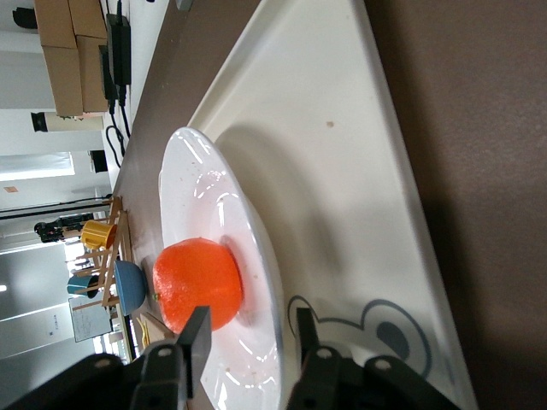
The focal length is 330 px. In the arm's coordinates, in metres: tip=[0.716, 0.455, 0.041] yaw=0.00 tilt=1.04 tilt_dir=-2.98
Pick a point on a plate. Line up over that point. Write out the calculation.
Plate: at (249, 257)
Where the gripper would land: (318, 303)
Gap right in the picture ≈ -0.063 m
Gap up in the picture ≈ 0.007 m
Picture right, in the arm's axes = (cos(yaw), sin(yaw)) = (cos(0.00), sin(0.00)) = (1.000, 0.000)
Picture up, in the arm's axes = (-sin(yaw), cos(yaw)) = (0.000, 1.000)
Move = gap right × picture right + gap up × picture up = -0.063 × (1.000, 0.000) + 0.007 × (0.000, 1.000) = (-0.063, 0.007) m
New position = tip + move = (0.716, 0.455) + (-0.063, 0.007) = (0.653, 0.462) m
Length of the move = √((-0.063)² + 0.007²) = 0.063 m
Lined up already (within 0.02 m)? 0.063 ≥ 0.02, so no
